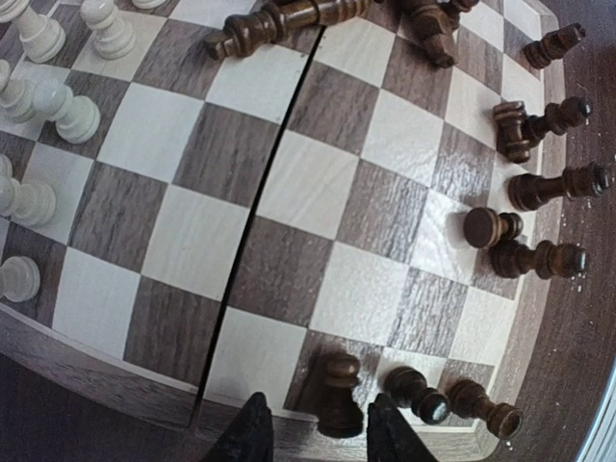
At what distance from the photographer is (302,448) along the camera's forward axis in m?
0.103

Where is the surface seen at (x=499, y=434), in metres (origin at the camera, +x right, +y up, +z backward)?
(0.065, -0.069, -0.089)

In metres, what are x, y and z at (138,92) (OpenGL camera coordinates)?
(-0.063, 0.052, -0.094)

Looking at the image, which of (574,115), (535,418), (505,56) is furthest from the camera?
(535,418)

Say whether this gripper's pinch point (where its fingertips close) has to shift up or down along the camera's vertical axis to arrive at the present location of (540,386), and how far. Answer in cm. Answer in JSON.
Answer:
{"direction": "down", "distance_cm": 4.3}

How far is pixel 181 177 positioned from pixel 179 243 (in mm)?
21

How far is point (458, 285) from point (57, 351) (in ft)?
0.503

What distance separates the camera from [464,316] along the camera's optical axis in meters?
0.120

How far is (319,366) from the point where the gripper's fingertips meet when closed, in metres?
0.016

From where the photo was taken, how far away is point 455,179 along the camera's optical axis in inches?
4.73

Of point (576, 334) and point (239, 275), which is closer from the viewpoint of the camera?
point (239, 275)

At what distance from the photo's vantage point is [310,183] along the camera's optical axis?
10.6cm

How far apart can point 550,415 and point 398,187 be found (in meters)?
0.205

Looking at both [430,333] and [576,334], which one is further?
[576,334]

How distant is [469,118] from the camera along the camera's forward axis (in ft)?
0.404

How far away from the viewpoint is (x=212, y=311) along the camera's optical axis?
0.322ft

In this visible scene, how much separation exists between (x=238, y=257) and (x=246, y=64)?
68 millimetres

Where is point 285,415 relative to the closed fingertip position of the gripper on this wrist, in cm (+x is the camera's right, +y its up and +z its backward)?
(-1.2, -0.8, -0.9)

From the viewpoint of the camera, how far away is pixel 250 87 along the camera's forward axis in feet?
0.336

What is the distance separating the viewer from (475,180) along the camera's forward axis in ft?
0.402

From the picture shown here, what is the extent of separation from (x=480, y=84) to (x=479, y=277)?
0.088 metres

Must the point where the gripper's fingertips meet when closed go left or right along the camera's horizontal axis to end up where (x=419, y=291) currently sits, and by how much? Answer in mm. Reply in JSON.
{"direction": "right", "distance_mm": 37}

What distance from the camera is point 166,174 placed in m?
0.096

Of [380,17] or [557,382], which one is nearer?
[380,17]

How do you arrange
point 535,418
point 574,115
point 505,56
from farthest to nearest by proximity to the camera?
point 535,418 → point 505,56 → point 574,115

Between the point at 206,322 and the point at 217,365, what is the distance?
1.5 centimetres

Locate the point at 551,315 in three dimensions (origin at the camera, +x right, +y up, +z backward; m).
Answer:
(0.149, -0.047, -0.165)
